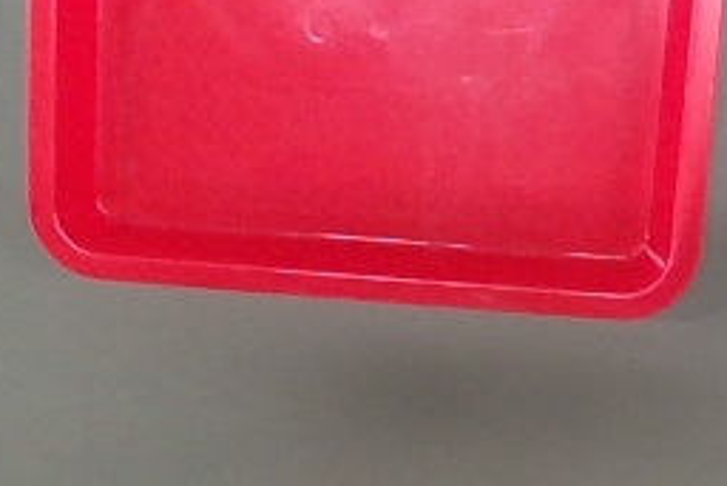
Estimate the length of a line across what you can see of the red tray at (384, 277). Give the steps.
Physical size ≈ 33.1 cm
Opposite edges: (29, 0), (720, 47)
Size in pixels = √((720 − 29)² + (47 − 0)²) = 693 px
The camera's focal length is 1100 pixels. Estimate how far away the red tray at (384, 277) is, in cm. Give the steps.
Depth = focal length × physical size / size in pixels = 1100 × 33.1 / 693 = 52.5 cm
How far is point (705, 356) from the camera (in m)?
0.57
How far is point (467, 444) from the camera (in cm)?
58.5
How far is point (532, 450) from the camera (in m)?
0.58
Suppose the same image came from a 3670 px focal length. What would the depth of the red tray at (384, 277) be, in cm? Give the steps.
Depth = focal length × physical size / size in pixels = 3670 × 33.1 / 693 = 175.3 cm
